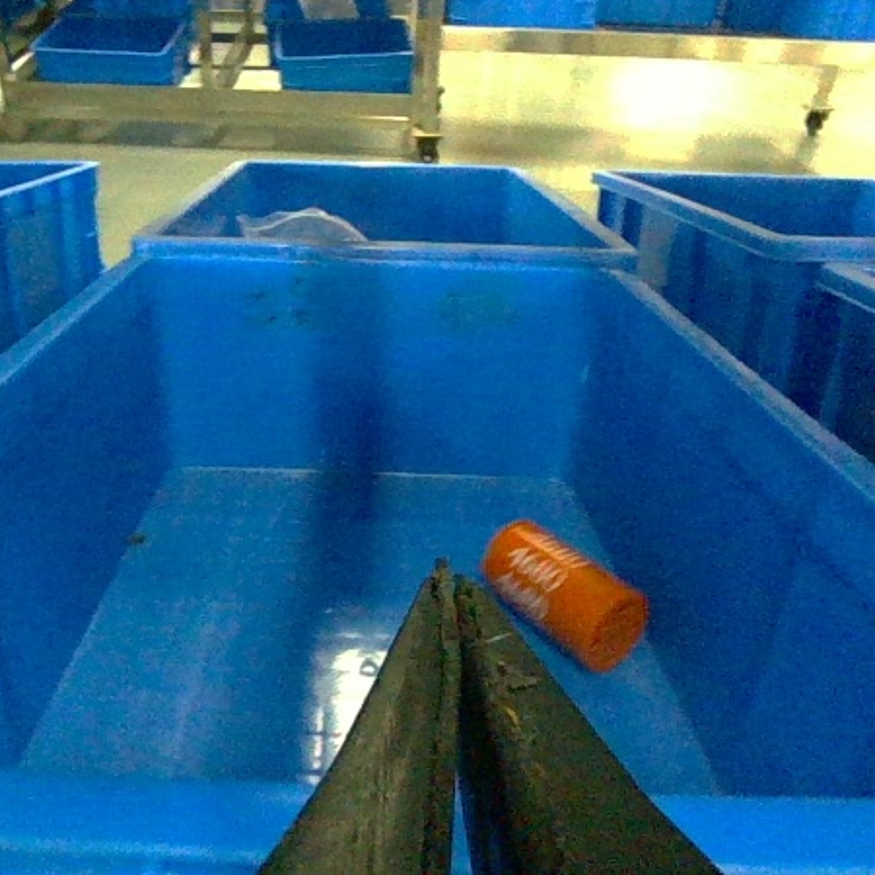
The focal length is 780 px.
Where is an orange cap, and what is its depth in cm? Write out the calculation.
Location: (560, 592)
Opposite edges: (490, 547), (635, 644)
Size in the image = √((635 - 490)² + (644 - 547)²) = 174 px
Actual size ≈ 8.8 cm
Depth = focal length × actual size / size in the image = 780 × 8.8 / 174 = 39.4 cm
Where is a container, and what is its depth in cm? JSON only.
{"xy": [734, 247], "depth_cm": 61.3}
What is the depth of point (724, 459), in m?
0.338
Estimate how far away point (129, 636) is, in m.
0.415
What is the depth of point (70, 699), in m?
0.374
